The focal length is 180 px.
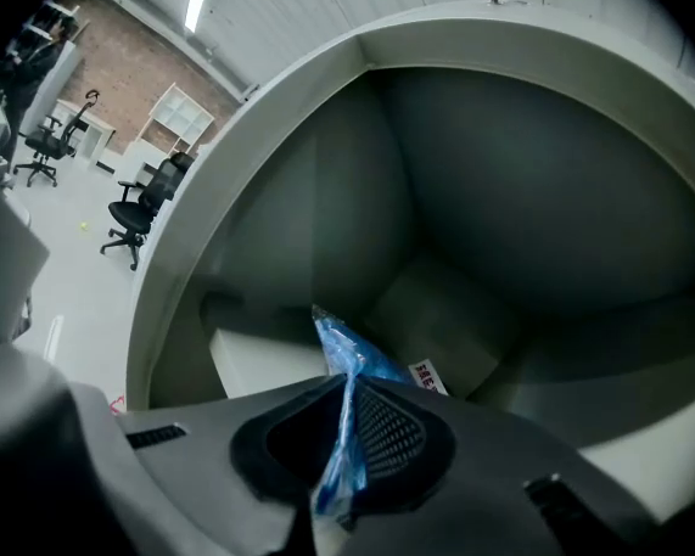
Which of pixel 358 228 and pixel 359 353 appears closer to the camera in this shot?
pixel 359 353

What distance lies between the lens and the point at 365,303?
0.392 meters

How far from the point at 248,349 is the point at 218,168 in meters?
0.118

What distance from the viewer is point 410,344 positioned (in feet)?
1.236

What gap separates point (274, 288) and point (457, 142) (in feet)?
0.689

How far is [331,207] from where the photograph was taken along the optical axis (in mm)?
178

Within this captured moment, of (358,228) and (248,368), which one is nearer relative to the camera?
(248,368)

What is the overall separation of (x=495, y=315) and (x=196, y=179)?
465 mm

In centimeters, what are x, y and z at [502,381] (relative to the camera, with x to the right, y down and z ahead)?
(25.8, 17.1, 22.5)

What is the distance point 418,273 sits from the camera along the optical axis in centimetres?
41.1

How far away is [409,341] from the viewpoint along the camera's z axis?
0.380 metres

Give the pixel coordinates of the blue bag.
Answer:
(351, 363)

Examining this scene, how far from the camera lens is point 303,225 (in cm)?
16.9

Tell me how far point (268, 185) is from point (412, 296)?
36.5 cm

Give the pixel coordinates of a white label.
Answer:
(427,377)

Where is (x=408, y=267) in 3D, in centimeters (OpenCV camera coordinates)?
(14.4, -2.7, 42.4)

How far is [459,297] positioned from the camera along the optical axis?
0.356 meters

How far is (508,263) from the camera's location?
20.2 centimetres

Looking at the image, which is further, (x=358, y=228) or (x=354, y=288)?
(x=354, y=288)
